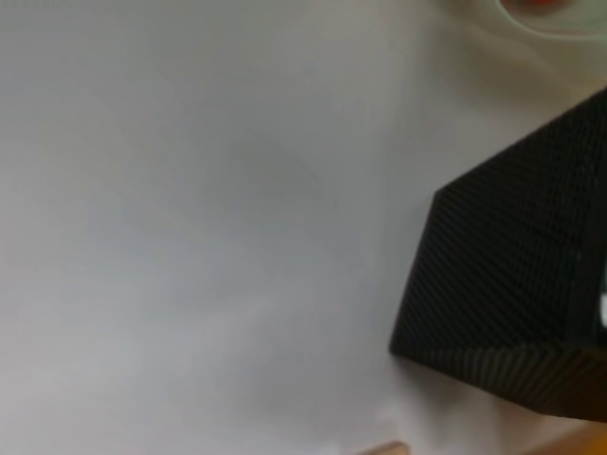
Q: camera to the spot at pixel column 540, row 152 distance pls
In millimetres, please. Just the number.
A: 179
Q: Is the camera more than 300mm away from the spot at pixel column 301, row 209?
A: No
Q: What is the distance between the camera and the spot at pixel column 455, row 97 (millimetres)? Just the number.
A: 259
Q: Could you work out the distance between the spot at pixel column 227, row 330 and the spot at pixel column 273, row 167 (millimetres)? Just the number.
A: 66
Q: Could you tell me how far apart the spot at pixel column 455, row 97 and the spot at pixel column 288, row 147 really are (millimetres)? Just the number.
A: 83
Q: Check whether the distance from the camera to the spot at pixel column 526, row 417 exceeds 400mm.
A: No
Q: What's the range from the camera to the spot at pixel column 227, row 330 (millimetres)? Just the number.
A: 209
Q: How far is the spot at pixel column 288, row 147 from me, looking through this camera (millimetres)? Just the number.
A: 232
